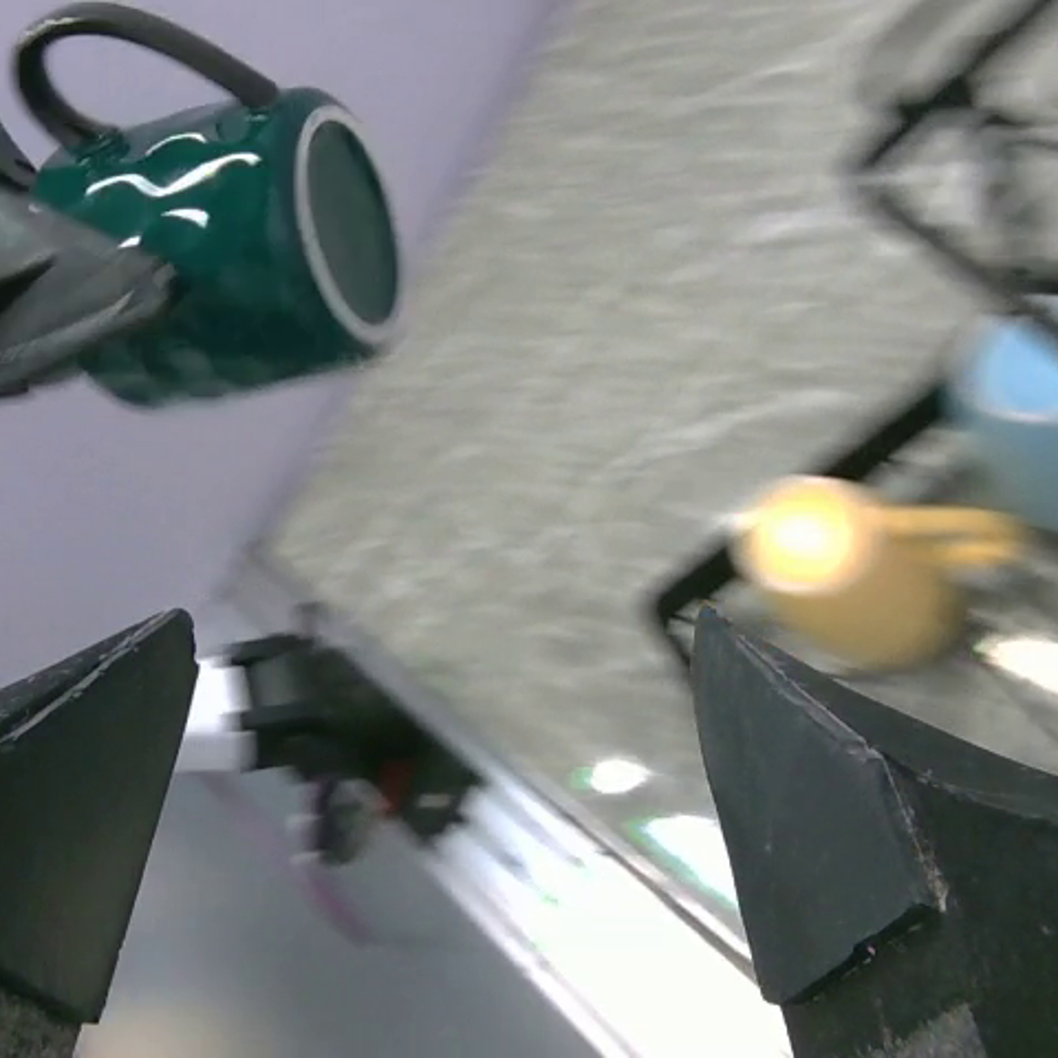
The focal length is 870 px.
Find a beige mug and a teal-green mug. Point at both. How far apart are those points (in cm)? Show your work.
Beige mug: pixel (856, 571), depth ≈ 37.1 cm
Teal-green mug: pixel (254, 188), depth ≈ 22.2 cm
Offset across the image ≈ 24.6 cm
Depth offset = 37.1 - 22.2 = 14.9 cm
Straight-line distance = √(offset across the image² + depth offset²) = √(24.6² + 14.9²) = 28.8 cm
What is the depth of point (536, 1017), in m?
0.525
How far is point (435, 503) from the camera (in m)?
0.737
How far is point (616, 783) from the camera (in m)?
0.546
